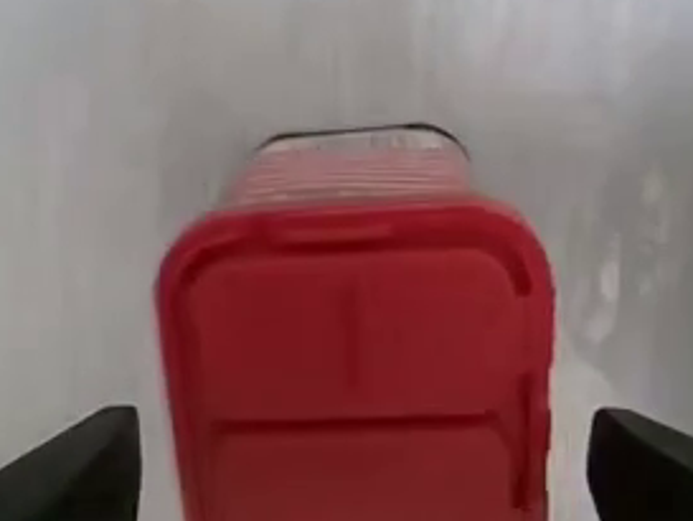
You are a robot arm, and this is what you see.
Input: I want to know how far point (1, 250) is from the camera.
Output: About 18.0 cm from the camera.
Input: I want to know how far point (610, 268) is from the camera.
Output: About 17.7 cm from the camera.
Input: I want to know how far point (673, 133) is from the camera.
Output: About 16.9 cm from the camera.
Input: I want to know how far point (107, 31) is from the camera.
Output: About 16.6 cm from the camera.
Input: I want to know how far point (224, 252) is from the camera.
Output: About 10.0 cm from the camera.
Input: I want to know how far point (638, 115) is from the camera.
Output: About 16.8 cm from the camera.
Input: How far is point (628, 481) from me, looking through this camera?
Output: Its depth is about 9.8 cm.
